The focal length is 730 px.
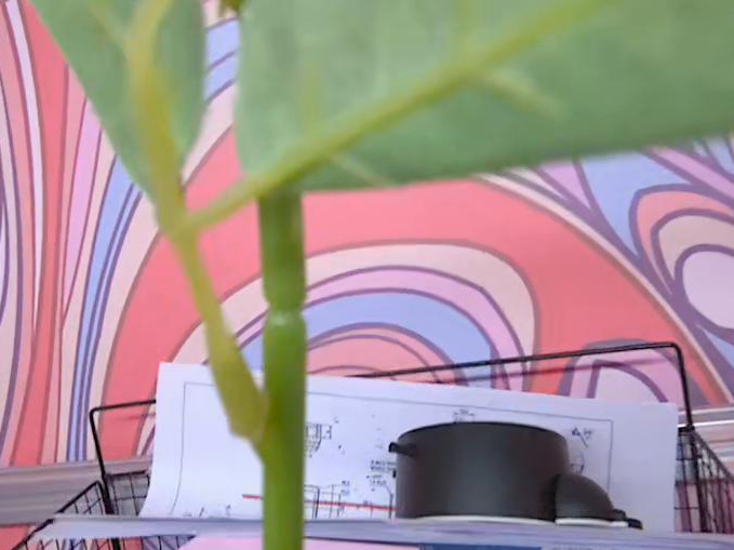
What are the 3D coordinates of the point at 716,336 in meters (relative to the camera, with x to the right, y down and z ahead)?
(0.206, 0.033, 0.462)

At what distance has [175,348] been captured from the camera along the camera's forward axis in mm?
526

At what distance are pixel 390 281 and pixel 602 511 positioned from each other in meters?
0.20

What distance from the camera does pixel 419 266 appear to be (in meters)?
0.49

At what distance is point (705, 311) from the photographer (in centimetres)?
46.1

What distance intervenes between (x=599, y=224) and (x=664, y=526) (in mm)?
165

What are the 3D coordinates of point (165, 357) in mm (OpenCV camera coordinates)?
(-151, 56, 528)

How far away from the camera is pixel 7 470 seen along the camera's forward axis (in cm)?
53.6

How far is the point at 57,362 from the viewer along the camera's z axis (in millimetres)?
540

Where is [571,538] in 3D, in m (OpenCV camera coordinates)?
(0.079, 0.097, 0.305)

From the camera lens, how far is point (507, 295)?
481mm

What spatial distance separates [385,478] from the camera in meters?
0.44

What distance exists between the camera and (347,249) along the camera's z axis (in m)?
0.49

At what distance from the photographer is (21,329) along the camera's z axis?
54.1 centimetres

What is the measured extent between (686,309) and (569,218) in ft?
0.28
